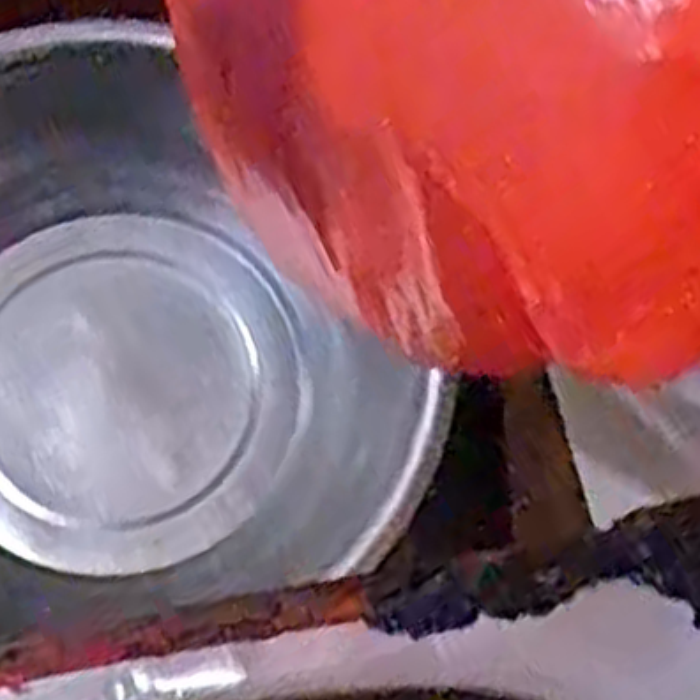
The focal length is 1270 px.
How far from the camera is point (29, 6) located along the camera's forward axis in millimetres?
651

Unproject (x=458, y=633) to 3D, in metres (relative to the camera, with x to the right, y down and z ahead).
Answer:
(0.031, 0.082, 0.375)

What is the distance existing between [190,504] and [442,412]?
171 millimetres

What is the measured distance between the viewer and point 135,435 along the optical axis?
68.5cm

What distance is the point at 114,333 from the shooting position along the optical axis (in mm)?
698

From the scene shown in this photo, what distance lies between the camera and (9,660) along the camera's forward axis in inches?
14.37

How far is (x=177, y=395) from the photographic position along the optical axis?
688 millimetres

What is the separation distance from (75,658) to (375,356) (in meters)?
0.354

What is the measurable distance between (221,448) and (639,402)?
241mm

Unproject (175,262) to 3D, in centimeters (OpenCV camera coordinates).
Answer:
(-10.1, -5.1, 73.2)

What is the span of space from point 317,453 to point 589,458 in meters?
0.189

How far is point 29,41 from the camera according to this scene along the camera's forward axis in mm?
677

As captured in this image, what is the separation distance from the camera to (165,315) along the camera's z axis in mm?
706

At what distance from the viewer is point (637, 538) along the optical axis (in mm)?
387

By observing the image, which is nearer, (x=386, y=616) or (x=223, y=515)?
(x=386, y=616)

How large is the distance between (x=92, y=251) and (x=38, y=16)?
0.137 meters

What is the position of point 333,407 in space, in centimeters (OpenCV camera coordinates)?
(-0.9, 3.1, 70.0)

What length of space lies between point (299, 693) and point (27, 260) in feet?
1.382

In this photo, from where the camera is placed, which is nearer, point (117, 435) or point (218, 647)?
point (218, 647)

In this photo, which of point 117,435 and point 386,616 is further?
point 117,435

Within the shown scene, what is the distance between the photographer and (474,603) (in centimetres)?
38.0
